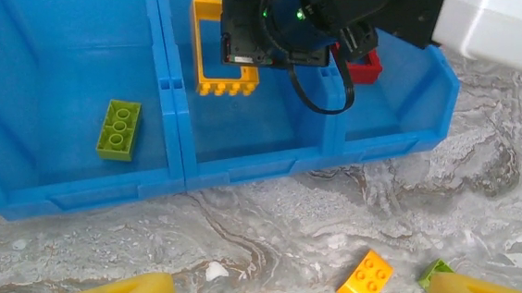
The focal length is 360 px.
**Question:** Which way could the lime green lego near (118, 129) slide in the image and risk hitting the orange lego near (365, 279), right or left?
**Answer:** right

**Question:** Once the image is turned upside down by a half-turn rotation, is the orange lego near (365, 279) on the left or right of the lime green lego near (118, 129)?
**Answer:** left

